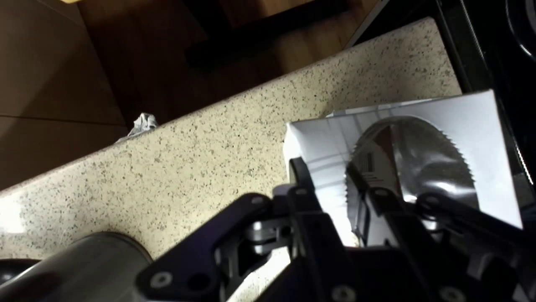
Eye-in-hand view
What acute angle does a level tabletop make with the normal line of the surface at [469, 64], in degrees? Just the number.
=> 6
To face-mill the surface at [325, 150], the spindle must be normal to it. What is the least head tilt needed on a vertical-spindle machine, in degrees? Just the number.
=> 14
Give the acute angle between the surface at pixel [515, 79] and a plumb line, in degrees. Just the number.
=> 88
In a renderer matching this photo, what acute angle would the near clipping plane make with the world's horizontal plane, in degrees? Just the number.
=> 3
